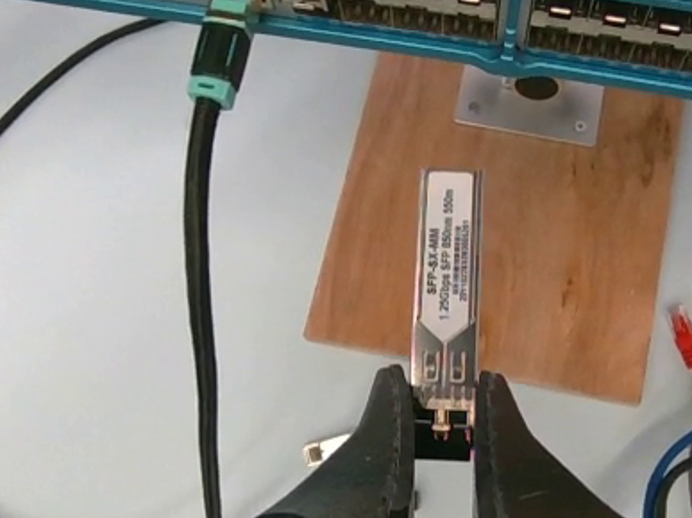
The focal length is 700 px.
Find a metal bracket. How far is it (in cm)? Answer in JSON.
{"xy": [531, 104], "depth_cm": 47.5}
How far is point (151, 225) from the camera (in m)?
0.475
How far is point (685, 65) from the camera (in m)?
0.186
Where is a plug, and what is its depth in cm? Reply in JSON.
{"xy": [446, 275], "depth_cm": 14.0}
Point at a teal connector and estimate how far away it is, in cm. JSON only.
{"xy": [219, 56], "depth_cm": 17.9}
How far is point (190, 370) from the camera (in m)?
0.447
